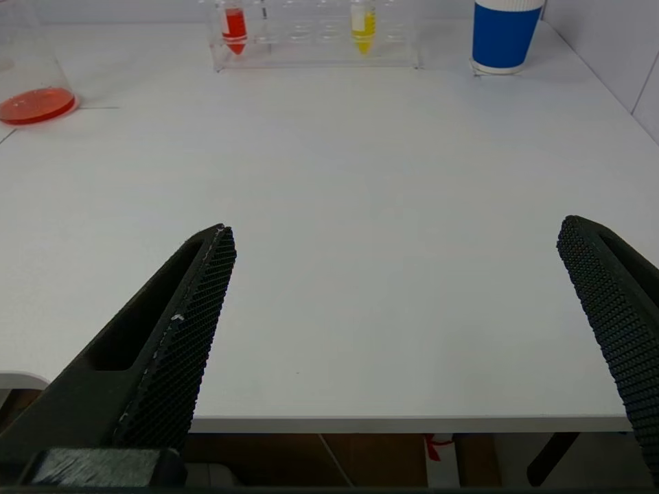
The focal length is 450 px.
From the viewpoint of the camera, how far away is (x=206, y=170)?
0.38 m

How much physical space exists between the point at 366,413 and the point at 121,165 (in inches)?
11.89

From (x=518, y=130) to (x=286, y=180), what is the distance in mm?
218

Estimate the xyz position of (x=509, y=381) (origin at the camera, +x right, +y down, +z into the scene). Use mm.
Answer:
(92, 69, 221)

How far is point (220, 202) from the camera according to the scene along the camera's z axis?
1.139ft

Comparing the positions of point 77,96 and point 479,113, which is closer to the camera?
point 479,113

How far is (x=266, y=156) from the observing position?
0.39 m

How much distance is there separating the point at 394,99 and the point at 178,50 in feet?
1.00

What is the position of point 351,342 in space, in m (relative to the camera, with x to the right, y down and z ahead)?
(0.013, 0.053, 0.246)

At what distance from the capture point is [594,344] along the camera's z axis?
0.764ft

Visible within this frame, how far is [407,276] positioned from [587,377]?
114mm

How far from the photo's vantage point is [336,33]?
566mm

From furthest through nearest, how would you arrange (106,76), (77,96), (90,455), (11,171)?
(106,76) → (77,96) → (11,171) → (90,455)

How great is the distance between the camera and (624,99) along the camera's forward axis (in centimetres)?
42.4

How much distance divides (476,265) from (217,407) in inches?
6.87

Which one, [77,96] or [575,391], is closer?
[575,391]

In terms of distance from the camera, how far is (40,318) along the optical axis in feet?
0.90

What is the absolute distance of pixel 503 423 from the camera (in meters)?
0.21

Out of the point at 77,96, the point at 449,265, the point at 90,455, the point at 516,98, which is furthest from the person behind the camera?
the point at 77,96

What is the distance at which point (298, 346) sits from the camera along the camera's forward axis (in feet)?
0.81

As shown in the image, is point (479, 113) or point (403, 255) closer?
point (403, 255)

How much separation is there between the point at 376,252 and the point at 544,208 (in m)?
0.13

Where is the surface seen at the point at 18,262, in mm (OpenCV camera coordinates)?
(-207, 10, 313)
